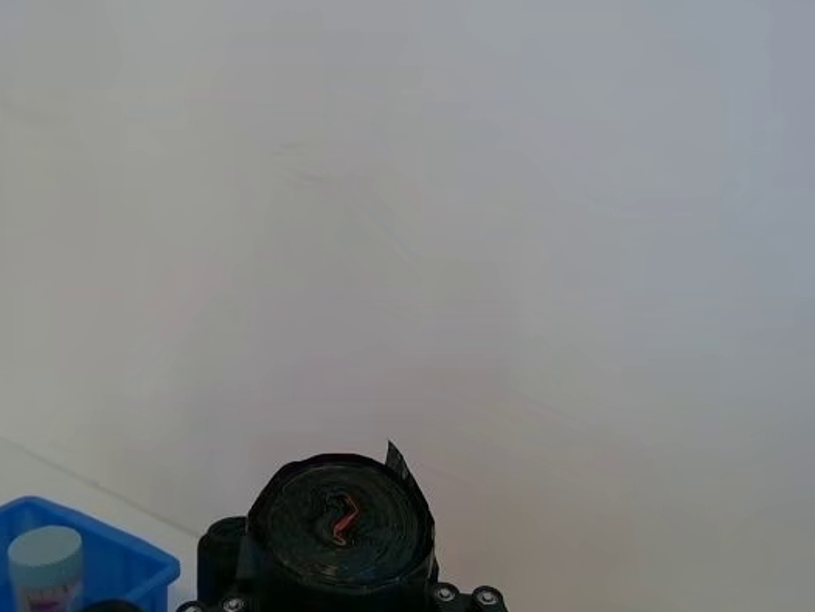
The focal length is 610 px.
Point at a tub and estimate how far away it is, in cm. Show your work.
Location: (45, 586)
Endpoints: (13, 590), (81, 590)
Size in pixels = 81 − 13 = 68 px
Actual size ≈ 4.5 cm
Distance from the camera = focal length × actual size ÷ size in pixels = 610 × 4.5 ÷ 68 = 40.4 cm
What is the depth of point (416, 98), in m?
0.40
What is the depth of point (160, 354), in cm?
58.0
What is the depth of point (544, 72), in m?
0.35
